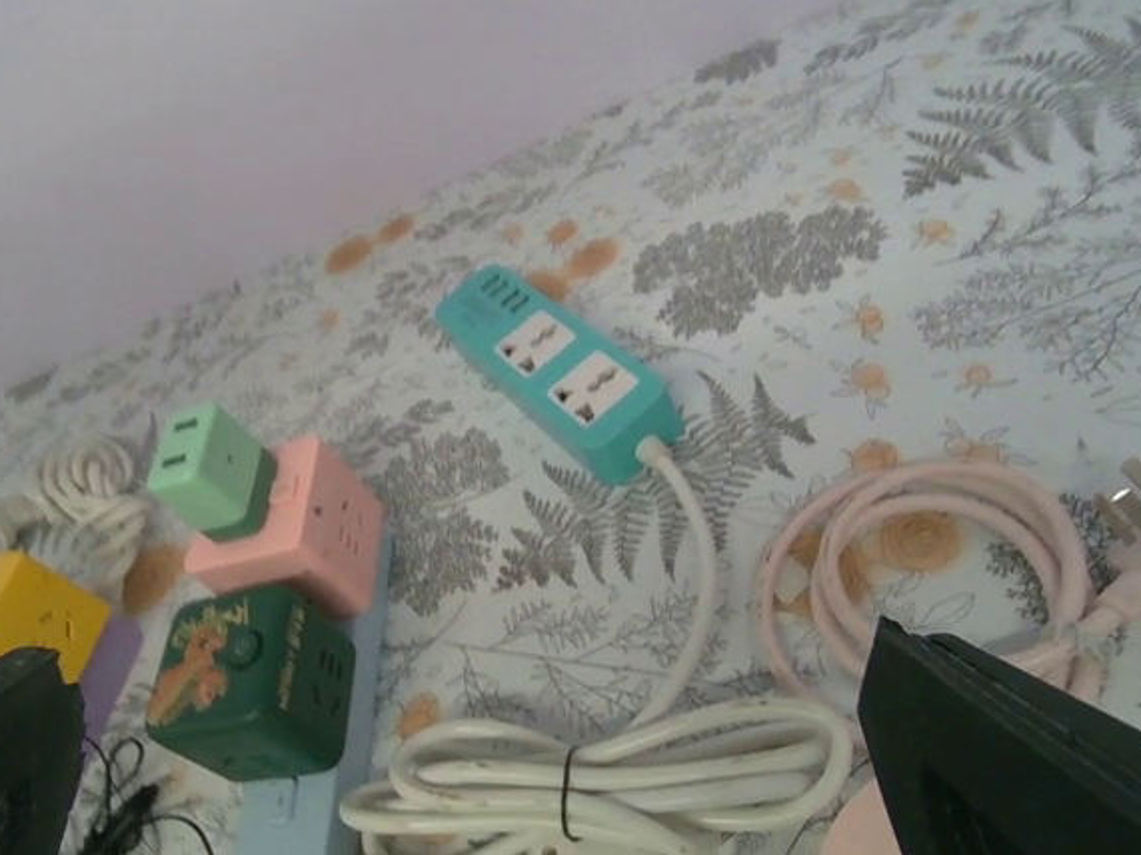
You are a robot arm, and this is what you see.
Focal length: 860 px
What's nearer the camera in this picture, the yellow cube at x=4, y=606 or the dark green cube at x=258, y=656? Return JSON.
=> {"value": "dark green cube"}
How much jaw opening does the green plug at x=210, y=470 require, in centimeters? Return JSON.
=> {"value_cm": 5.3}
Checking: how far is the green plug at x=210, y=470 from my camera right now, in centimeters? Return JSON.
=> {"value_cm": 33.2}
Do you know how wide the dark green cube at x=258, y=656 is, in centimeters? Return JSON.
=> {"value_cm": 7.4}
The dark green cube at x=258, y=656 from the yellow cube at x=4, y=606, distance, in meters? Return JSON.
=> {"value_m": 0.160}
